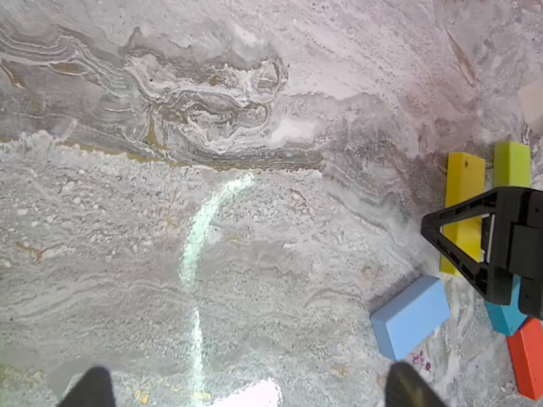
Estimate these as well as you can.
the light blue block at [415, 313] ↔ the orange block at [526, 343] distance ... 0.137 meters.
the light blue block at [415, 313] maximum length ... 0.063 meters.
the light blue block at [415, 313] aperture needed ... 0.035 meters.
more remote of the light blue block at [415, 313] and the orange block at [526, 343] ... The orange block.
